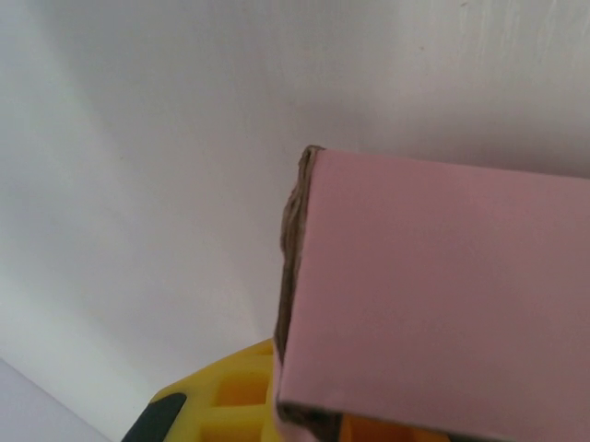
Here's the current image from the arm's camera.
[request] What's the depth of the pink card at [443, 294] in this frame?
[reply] around 2.2 inches
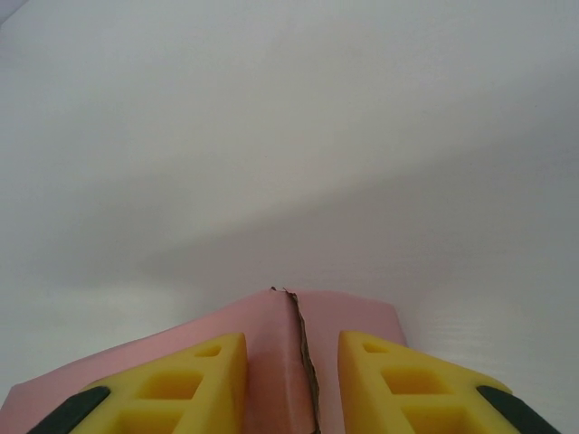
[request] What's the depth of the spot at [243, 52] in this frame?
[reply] around 10.8 inches
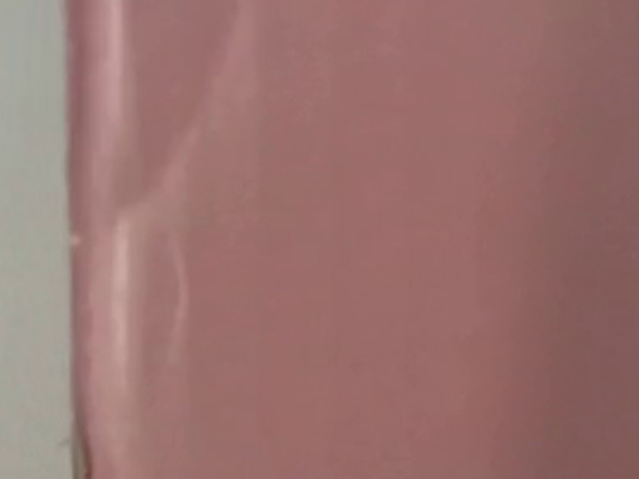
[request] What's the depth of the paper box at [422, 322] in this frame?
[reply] around 2.2 inches
